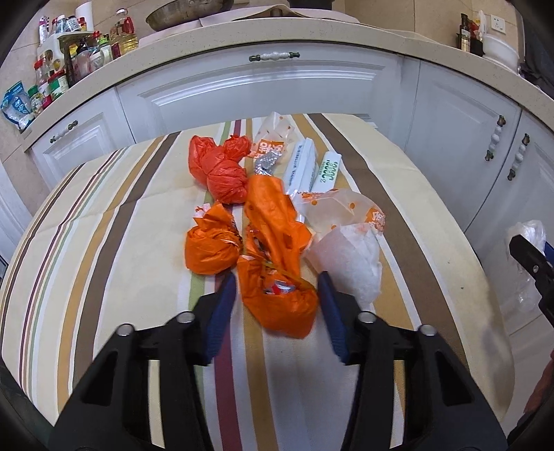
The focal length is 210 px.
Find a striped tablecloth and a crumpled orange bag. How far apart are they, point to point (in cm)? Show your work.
Striped tablecloth: at (103, 214), depth ≈ 22.2 cm
Crumpled orange bag: at (211, 246), depth ≈ 13.6 cm
Difference across the image ≈ 19.7 cm
Depth difference = 22.2 - 13.6 = 8.6 cm
Total distance = √(difference across the image² + depth difference²) = √(19.7² + 8.6²) = 21.5 cm
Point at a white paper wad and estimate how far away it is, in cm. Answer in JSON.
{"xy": [349, 256], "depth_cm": 11.6}
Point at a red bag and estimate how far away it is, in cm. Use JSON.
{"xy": [221, 166], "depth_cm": 18.8}
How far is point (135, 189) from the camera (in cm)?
25.3
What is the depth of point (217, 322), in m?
0.082
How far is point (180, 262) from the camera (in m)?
0.167
